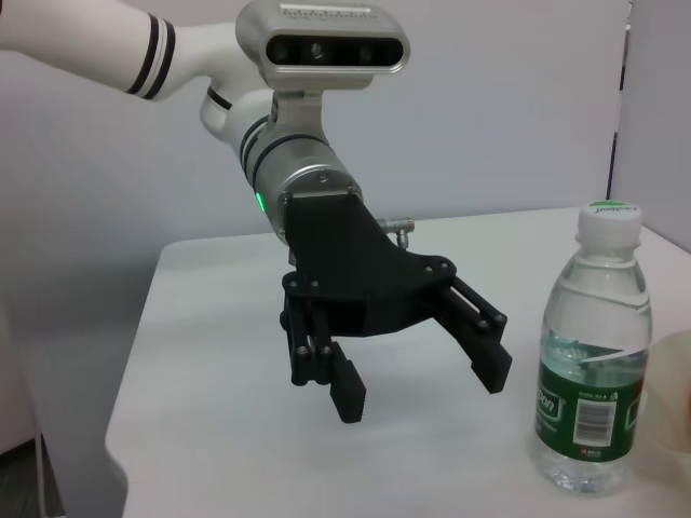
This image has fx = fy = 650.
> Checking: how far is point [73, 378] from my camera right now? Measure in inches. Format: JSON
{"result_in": 35.0}
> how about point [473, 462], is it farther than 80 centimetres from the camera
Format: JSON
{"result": false}
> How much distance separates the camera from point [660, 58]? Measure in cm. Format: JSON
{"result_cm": 76.5}
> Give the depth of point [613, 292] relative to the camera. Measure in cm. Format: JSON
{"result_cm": 36.3}
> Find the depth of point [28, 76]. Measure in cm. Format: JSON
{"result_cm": 72.8}
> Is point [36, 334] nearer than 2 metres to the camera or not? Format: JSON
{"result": true}
